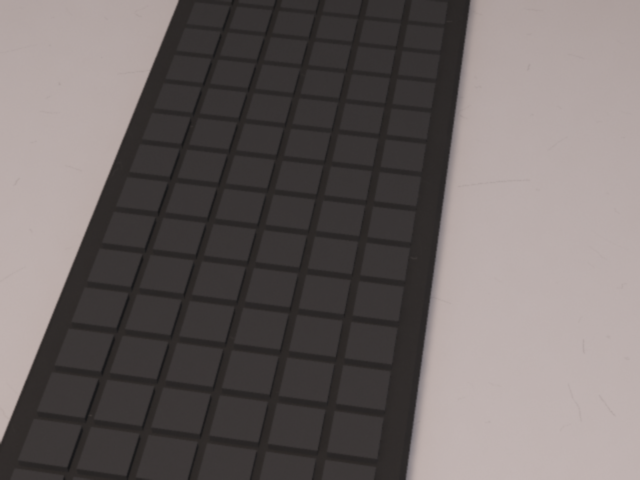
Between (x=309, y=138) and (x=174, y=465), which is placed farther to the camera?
(x=309, y=138)

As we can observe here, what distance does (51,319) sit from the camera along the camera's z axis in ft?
1.445

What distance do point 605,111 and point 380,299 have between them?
15.8cm

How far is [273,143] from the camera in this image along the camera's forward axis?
0.498 meters

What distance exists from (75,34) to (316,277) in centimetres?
19.6

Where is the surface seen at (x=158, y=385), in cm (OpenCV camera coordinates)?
(-5.4, 4.8, 42.0)

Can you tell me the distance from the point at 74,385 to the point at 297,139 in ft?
0.462

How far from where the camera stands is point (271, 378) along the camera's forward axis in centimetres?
41.8

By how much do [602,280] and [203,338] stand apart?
6.00 inches

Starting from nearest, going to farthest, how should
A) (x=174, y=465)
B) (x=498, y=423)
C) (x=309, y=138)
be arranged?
(x=174, y=465) → (x=498, y=423) → (x=309, y=138)

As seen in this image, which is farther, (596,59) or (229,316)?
(596,59)

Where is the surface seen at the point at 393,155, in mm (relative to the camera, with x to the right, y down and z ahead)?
(29, -33, 494)

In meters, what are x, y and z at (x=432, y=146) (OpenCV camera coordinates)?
(0.045, -0.037, 0.502)

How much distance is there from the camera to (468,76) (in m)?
0.554

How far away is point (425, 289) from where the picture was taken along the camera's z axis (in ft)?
1.476

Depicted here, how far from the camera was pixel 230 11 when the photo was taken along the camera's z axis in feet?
1.844

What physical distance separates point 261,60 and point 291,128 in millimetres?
45

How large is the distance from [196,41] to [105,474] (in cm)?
21.8

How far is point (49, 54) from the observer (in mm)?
562

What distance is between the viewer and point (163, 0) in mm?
591

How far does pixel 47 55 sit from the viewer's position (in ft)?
1.843

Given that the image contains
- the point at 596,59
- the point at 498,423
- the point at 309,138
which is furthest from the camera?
the point at 596,59
